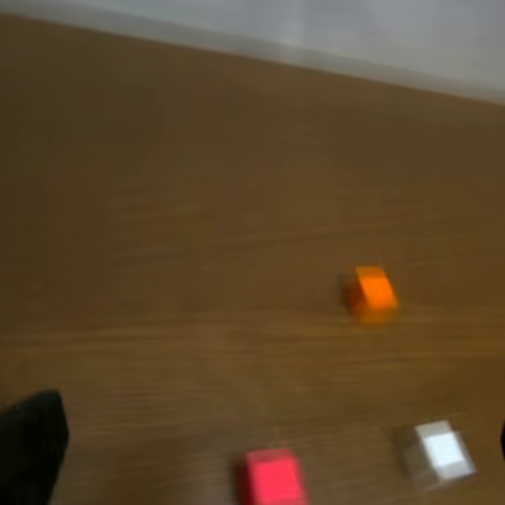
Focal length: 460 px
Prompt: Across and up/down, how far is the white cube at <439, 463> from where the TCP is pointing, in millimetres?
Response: right: 97 millimetres, down: 183 millimetres

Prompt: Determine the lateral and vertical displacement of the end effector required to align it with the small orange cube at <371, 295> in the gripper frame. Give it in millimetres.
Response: right: 56 millimetres, down: 113 millimetres

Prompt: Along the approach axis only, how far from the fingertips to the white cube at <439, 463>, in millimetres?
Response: 141 millimetres

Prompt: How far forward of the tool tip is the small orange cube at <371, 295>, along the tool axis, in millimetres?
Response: 236 millimetres

